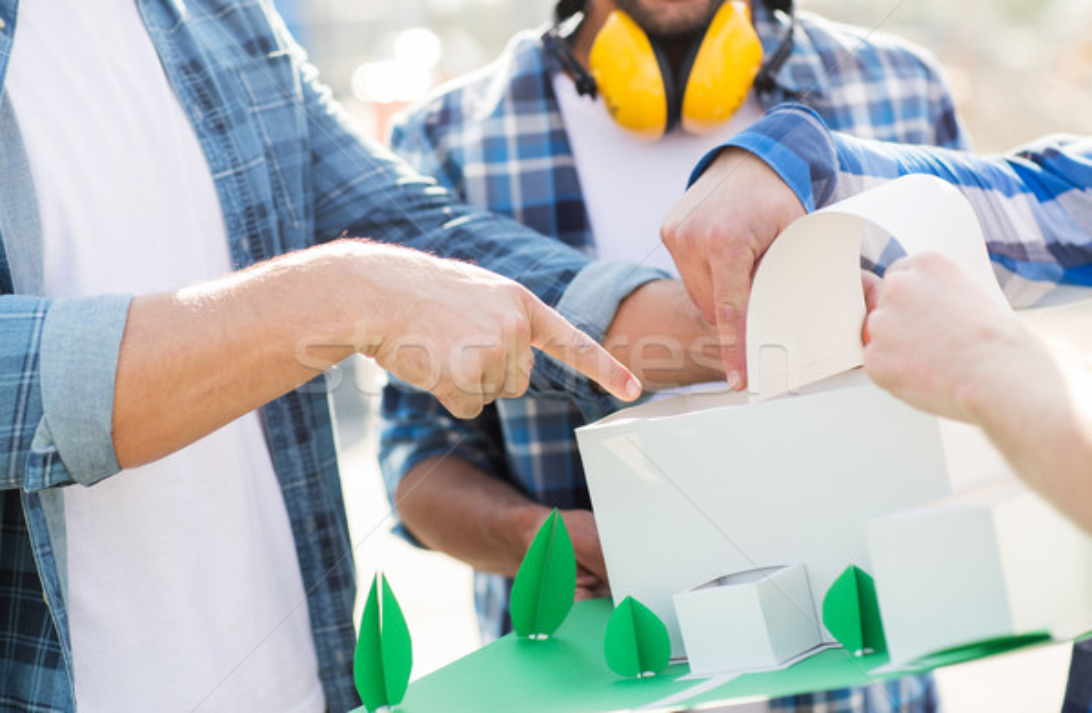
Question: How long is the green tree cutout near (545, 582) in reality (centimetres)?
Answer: about 7.6 cm

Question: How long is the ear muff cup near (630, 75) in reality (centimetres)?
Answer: about 10.1 cm

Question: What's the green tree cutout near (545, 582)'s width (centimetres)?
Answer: about 3.8 cm

